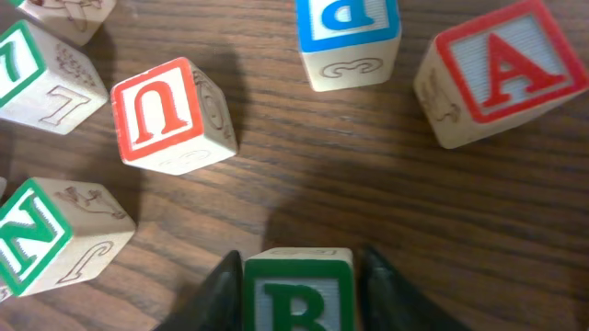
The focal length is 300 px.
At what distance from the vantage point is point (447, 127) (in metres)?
0.09

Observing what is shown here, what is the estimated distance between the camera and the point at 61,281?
0.11 m

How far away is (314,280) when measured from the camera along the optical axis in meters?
0.07

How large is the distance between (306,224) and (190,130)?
53 mm

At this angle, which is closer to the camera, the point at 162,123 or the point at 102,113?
the point at 162,123

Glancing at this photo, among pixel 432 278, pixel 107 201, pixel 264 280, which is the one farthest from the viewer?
pixel 107 201

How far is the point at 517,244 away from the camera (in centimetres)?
9.6

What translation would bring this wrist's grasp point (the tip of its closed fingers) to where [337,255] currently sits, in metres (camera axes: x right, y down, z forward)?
(0.013, -0.009, -0.011)

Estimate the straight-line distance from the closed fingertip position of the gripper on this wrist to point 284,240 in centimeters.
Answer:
1.8

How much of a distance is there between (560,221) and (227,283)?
0.10 meters

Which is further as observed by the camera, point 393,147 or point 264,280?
point 393,147

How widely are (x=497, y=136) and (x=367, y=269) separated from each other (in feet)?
0.22

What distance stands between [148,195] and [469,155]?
12.6cm

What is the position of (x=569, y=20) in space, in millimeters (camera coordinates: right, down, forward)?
(97, -50, 104)

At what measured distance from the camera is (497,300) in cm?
9.5

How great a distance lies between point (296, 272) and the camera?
0.248 feet

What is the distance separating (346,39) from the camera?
8.8cm

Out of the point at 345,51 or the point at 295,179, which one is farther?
the point at 295,179

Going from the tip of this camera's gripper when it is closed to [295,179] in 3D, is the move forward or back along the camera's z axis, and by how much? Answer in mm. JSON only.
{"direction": "forward", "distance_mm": 20}

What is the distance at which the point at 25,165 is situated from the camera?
143 mm

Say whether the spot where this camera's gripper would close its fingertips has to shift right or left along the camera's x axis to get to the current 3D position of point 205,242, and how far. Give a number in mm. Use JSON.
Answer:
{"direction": "left", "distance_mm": 34}

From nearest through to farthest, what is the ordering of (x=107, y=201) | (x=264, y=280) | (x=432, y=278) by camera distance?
1. (x=264, y=280)
2. (x=432, y=278)
3. (x=107, y=201)

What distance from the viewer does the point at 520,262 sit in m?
0.10

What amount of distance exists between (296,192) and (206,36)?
0.270ft

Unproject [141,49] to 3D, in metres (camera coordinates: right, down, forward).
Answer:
(-0.071, -0.055, 0.141)

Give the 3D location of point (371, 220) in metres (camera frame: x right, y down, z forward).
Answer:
(0.029, 0.020, 0.107)

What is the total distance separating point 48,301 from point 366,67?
0.532 ft
